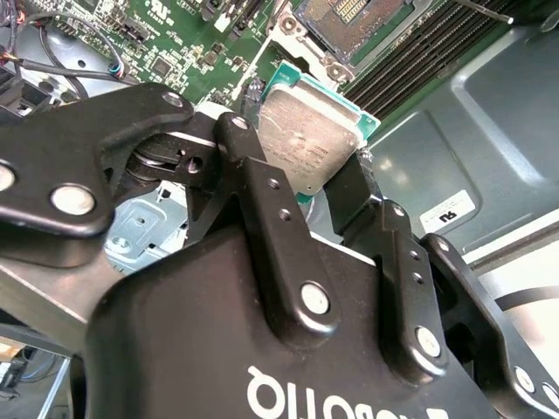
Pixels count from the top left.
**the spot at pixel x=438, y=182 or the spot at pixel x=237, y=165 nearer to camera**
the spot at pixel x=237, y=165

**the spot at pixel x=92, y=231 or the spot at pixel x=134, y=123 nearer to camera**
the spot at pixel x=92, y=231

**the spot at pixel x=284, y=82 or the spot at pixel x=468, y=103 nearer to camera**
the spot at pixel x=284, y=82

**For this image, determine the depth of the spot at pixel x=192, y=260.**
~7.0 cm

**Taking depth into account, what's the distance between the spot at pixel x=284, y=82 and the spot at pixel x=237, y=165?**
~5.8 cm

